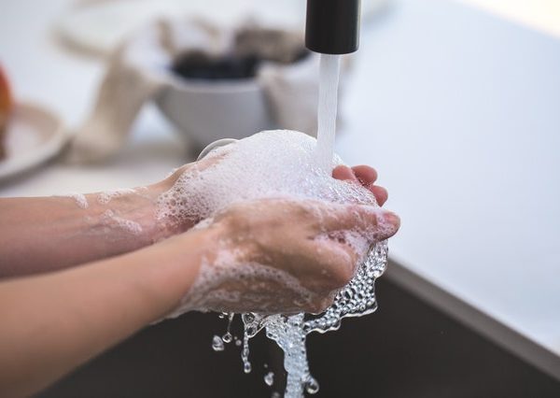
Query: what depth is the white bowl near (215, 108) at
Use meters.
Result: 1.416 m
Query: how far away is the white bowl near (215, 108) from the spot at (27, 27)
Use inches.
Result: 26.1 in
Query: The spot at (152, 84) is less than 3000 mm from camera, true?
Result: Yes
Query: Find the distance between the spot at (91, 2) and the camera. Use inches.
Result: 77.9 in
